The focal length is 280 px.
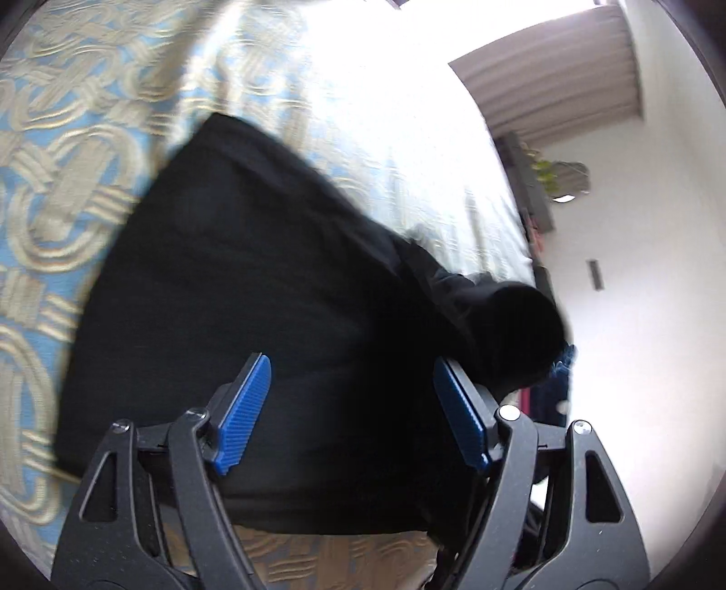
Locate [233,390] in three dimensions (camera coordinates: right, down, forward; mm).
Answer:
(-40, 34, 85)

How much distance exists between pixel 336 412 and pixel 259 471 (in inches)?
2.50

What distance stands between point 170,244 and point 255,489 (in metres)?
0.139

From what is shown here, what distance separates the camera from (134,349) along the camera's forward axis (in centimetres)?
10.0

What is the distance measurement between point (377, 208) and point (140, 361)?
0.211m

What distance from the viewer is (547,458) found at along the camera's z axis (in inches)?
2.25

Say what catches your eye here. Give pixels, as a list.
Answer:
- patterned bedspread [63, 181]

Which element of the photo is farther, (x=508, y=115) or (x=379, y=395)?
(x=508, y=115)

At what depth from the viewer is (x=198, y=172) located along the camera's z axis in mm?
131

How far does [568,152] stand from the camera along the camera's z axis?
6.211ft

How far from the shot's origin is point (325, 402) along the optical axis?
0.167m

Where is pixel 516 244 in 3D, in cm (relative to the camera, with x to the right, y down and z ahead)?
(44.6, -12.2, 66.1)

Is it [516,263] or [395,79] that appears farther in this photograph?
[516,263]

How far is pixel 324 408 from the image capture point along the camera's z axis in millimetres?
165

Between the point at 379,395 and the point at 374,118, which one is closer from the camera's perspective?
the point at 379,395

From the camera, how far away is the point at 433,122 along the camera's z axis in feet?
1.491

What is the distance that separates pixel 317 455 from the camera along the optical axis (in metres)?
0.152

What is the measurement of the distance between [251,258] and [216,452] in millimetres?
109
